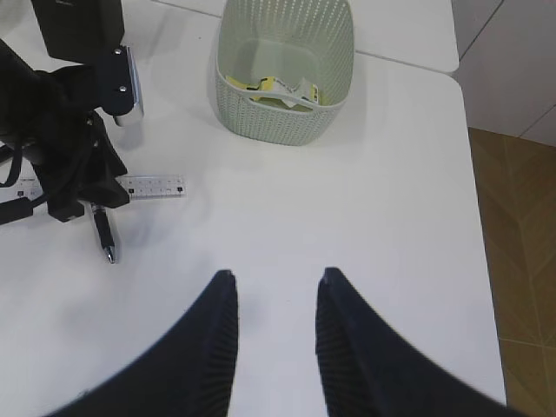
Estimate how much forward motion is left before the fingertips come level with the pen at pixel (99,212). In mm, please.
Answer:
284
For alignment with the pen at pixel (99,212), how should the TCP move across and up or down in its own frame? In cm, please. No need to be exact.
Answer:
left by 17 / down by 12
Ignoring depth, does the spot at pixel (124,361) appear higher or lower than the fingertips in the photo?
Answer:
lower
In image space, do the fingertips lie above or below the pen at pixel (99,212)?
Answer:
below
